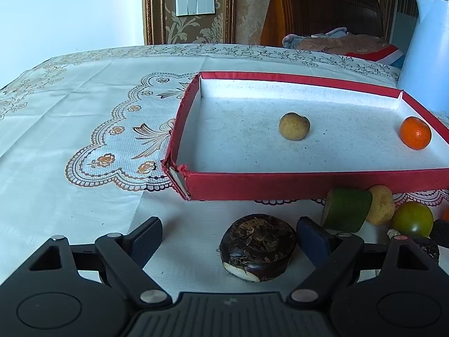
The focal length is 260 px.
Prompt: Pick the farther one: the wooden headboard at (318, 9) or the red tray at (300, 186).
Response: wooden headboard

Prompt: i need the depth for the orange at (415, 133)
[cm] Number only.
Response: 24.2

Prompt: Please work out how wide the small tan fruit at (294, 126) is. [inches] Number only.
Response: 1.2

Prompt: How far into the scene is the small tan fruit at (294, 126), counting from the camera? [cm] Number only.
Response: 23.9

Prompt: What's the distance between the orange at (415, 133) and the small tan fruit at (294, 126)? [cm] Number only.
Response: 15.3

